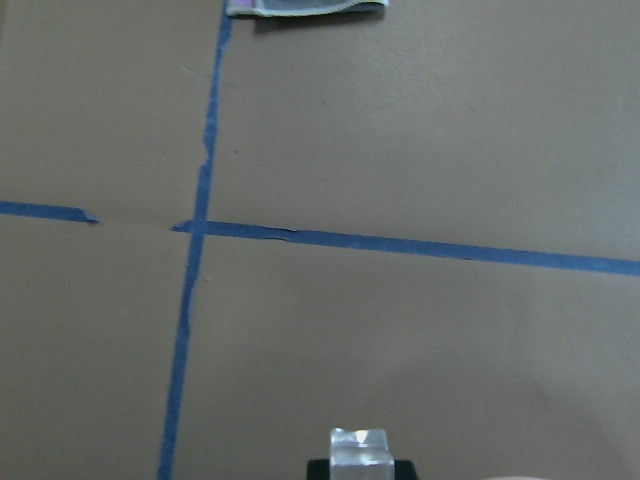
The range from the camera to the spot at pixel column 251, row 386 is 319 mm.
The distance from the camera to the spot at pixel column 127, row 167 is 342 mm.
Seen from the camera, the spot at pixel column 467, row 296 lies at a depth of 320 mm.
